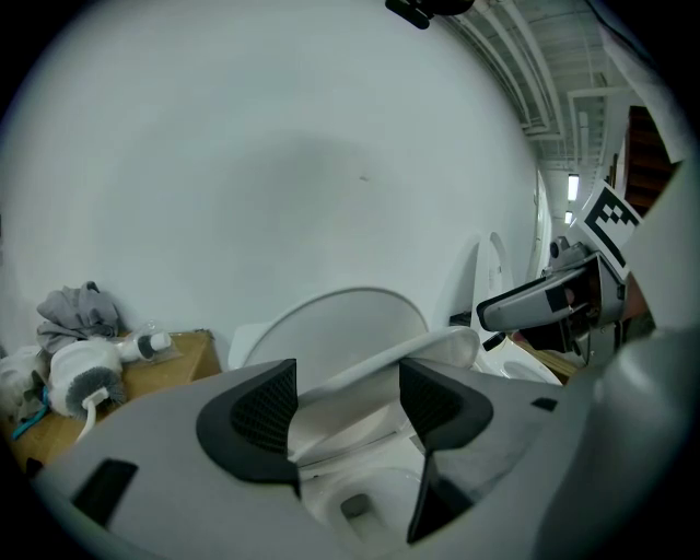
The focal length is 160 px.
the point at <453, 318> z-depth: 76.9 centimetres
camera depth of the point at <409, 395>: 7.6 centimetres
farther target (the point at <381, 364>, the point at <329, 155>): the point at <329, 155>
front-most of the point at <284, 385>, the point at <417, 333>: the point at <284, 385>
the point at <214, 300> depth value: 31.7 centimetres
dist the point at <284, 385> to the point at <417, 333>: 26.3 centimetres
